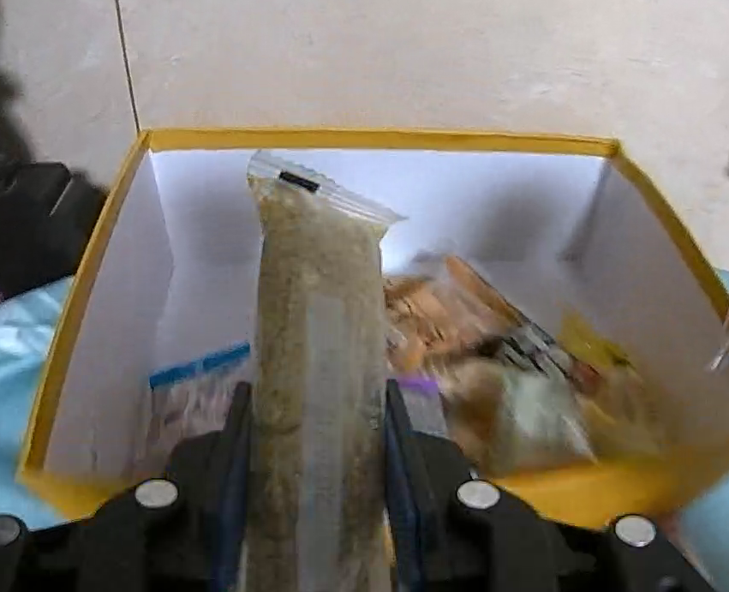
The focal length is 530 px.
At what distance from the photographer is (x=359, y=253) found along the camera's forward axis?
4.83 inches

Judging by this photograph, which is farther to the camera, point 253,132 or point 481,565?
point 253,132

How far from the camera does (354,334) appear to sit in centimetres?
11.3

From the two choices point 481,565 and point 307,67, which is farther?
point 307,67

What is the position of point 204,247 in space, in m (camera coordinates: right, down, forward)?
(-0.115, -0.035, 0.365)

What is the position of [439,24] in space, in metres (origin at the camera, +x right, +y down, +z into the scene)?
(0.049, -0.162, 0.287)

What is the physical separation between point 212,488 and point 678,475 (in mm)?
186

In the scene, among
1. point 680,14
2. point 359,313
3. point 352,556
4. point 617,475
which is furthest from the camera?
point 680,14

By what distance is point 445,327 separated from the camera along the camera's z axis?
0.29 metres

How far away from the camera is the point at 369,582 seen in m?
0.09

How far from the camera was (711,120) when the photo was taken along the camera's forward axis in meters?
0.33

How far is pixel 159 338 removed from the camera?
32.4 centimetres

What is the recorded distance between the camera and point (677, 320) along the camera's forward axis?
0.28 metres

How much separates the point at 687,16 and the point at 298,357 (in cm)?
35.3

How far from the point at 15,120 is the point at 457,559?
39.6 centimetres

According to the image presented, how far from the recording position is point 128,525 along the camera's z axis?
6.7cm

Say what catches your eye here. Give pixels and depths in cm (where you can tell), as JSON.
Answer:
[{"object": "long clear-wrapped grain bar", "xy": [319, 367]}, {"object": "open yellow box", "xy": [374, 138], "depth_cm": 31.3}]

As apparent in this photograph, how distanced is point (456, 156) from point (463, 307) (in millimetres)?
99
